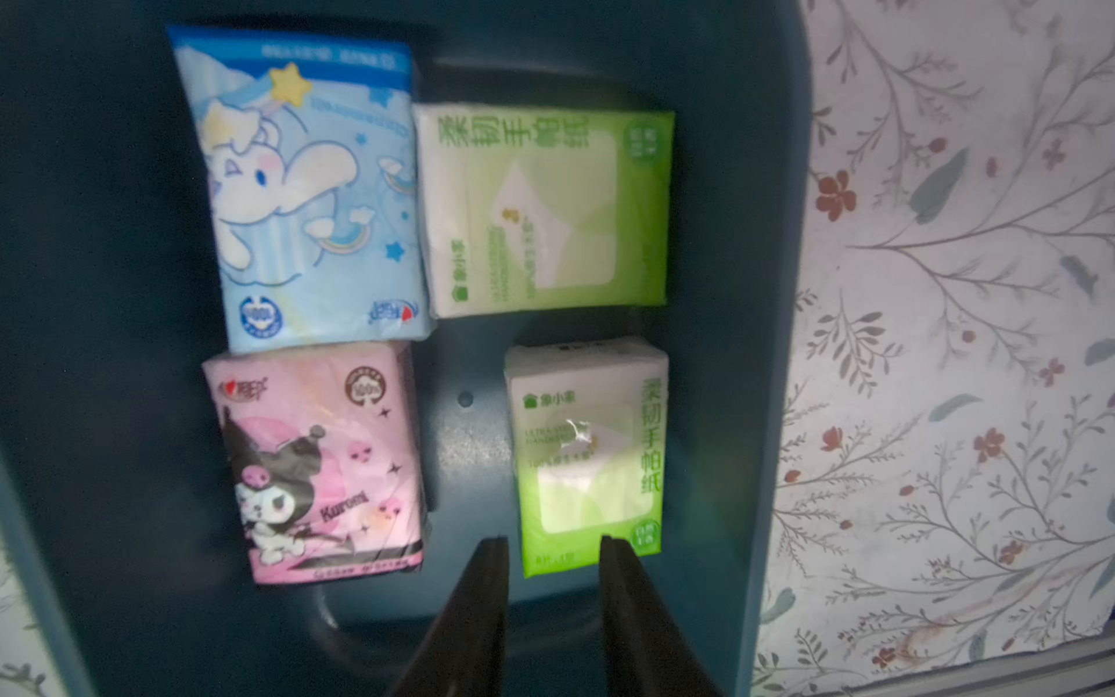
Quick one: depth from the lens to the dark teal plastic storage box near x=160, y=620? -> roughly 96 mm
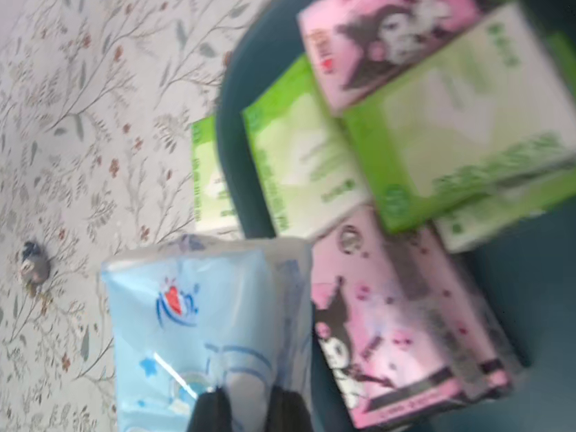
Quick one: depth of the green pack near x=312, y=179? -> roughly 203 mm
